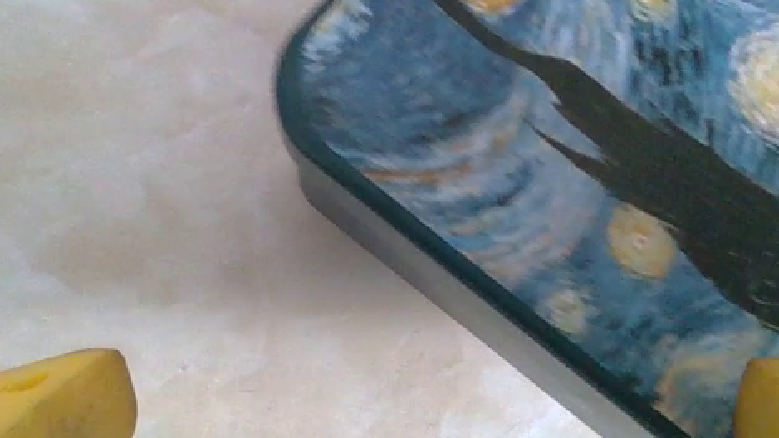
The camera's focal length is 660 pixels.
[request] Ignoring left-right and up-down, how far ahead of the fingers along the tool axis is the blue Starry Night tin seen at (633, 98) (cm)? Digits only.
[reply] 2.7
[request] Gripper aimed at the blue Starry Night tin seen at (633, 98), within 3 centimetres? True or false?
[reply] False.
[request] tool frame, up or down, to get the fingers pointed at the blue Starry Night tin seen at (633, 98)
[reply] up
